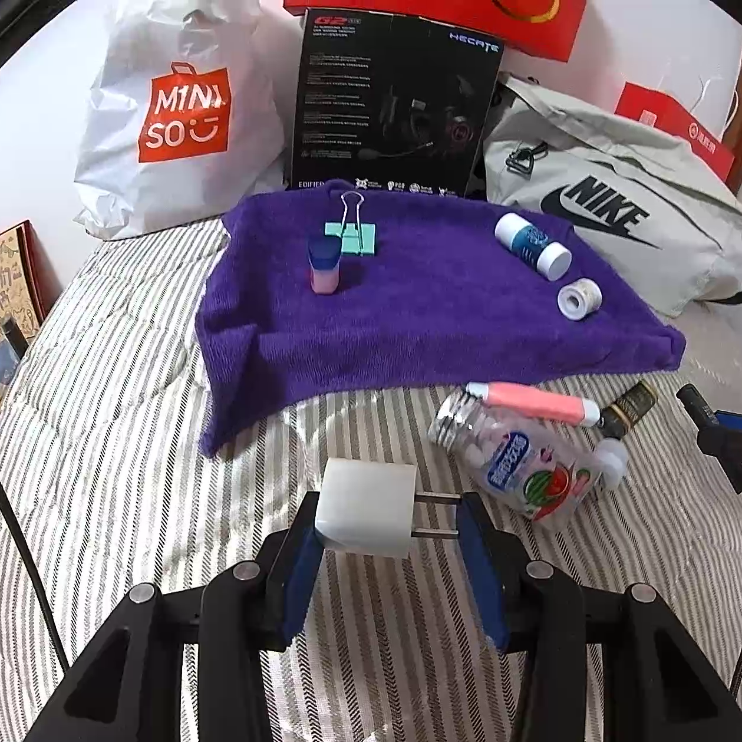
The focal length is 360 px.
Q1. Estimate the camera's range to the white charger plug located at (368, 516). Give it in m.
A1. 0.100 m, roughly.

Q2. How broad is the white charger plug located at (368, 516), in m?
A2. Just about 0.028 m.

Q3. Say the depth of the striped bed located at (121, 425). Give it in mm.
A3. About 161 mm from the camera.

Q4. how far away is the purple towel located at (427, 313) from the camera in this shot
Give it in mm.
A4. About 239 mm.

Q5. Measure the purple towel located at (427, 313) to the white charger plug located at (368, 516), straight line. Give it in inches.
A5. 6.8 in or so.

